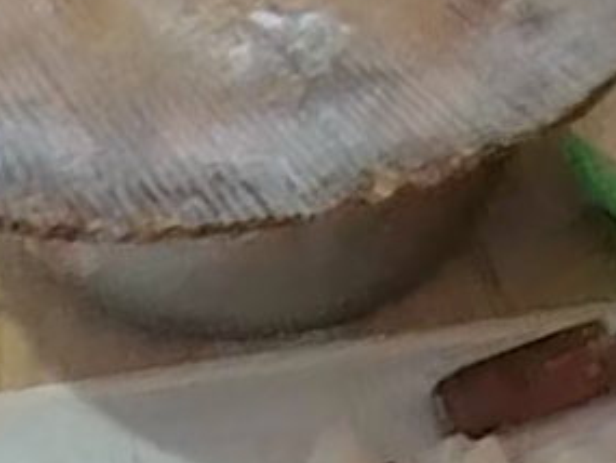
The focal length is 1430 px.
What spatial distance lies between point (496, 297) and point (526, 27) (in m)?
0.127

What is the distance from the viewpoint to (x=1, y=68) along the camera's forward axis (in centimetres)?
52.2

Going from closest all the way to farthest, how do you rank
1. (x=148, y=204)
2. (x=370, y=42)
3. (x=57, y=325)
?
1. (x=148, y=204)
2. (x=370, y=42)
3. (x=57, y=325)

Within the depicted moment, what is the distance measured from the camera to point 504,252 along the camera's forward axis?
626 mm

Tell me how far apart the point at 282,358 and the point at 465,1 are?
156mm

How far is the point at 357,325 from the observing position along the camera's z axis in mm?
584

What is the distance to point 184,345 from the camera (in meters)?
0.574

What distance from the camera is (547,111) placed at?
0.485 metres

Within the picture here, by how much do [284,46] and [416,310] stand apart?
0.430ft

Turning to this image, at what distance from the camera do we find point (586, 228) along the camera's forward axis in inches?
24.64

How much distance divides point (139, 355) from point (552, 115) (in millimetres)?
195

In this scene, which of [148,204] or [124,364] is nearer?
[148,204]

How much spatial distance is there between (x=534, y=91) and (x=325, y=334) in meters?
0.143

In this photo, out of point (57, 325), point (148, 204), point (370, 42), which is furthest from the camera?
point (57, 325)

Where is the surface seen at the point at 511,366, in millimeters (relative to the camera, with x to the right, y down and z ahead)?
(74, 50, 540)

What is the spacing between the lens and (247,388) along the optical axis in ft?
1.847

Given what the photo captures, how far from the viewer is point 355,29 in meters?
0.532

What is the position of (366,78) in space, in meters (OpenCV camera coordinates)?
(0.020, -0.054, 0.506)

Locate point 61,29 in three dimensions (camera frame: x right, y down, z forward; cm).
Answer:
(-9.5, -7.8, 54.3)

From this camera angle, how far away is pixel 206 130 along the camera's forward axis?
484mm

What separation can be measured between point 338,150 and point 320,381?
0.125 meters
